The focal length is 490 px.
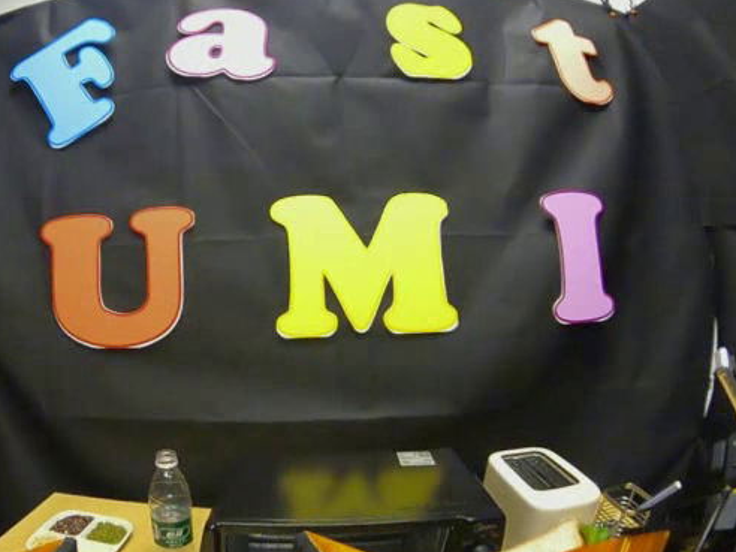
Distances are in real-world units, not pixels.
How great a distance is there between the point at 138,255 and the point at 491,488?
0.74 metres

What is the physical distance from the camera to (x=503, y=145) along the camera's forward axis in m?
0.94

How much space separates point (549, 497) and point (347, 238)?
0.58m

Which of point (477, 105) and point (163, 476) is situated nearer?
point (163, 476)

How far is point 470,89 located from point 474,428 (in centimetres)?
76.6

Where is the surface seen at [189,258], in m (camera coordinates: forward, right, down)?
(0.811, -0.316, -0.040)

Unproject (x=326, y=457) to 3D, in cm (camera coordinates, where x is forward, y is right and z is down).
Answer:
(58.5, -4.3, 26.5)

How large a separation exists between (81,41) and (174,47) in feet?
0.72

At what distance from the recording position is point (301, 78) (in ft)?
2.92

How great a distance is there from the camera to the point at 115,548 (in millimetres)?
503

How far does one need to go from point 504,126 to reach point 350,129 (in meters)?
0.33

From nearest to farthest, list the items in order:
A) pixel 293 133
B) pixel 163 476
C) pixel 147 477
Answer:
1. pixel 163 476
2. pixel 147 477
3. pixel 293 133

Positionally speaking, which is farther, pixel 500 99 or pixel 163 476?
pixel 500 99

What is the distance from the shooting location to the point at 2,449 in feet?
2.27

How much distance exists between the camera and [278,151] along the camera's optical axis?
2.859ft

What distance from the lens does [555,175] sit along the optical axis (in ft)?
3.09

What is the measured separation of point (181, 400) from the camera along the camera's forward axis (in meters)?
0.76

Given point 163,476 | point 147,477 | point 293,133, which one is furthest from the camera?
point 293,133

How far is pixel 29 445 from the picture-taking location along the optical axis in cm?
70.8

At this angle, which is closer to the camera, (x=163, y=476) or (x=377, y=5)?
(x=163, y=476)

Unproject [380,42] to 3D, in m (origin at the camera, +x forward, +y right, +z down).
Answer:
(0.932, 0.075, -0.567)

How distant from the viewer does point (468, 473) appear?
53.2cm

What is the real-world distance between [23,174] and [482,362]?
3.250 ft
